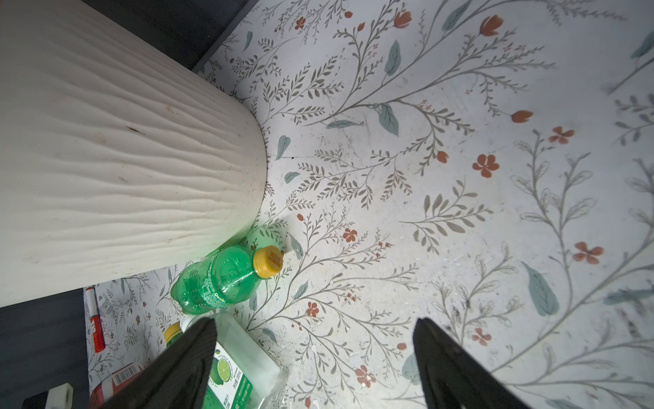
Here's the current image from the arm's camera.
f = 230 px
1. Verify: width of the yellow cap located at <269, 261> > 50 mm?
no
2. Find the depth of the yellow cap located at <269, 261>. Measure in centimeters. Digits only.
23.7
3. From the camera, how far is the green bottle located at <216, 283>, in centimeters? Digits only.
24.5
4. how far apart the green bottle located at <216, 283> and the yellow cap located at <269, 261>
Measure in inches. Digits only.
2.5
